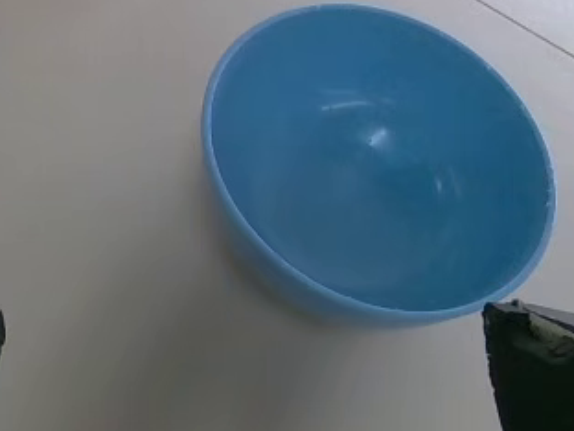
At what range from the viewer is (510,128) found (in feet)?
0.924

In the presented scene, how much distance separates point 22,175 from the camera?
0.269m

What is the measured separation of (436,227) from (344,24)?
0.277 ft

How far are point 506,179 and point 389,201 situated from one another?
0.145 ft

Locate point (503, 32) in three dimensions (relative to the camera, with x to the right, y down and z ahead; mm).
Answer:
(106, -91, 383)

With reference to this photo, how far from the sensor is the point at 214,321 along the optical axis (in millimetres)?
261

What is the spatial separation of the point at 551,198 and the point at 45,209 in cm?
17.9

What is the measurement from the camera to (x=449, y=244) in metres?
0.283

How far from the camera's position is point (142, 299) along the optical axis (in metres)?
0.259

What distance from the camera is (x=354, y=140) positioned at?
0.997 ft

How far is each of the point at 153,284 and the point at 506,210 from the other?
130 millimetres

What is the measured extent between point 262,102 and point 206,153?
0.056 meters

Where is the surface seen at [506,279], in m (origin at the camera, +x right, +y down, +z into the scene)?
(0.070, 0.021, 0.247)

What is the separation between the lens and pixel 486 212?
0.281 metres

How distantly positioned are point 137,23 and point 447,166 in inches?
5.76

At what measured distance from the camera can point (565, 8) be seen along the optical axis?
1.332 feet

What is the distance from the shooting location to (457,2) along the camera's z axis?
38.6 centimetres

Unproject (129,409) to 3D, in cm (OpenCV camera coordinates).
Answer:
(-5.3, 6.5, 23.7)
